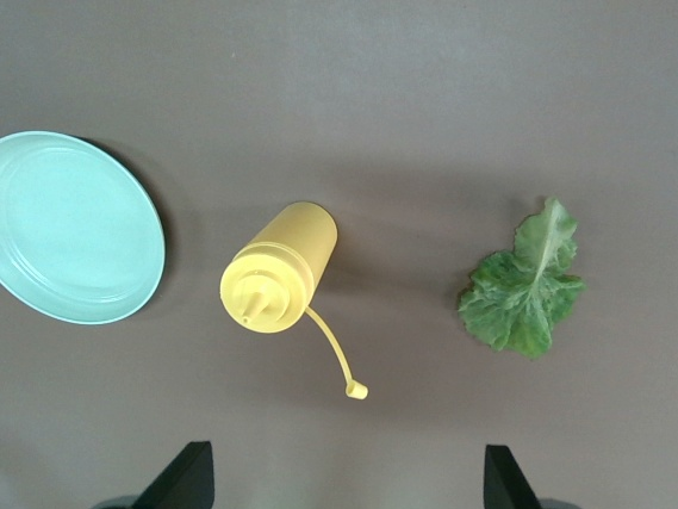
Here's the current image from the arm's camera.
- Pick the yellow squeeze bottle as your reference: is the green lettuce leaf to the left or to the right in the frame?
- Right.
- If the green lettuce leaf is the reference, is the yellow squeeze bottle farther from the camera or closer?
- Closer.
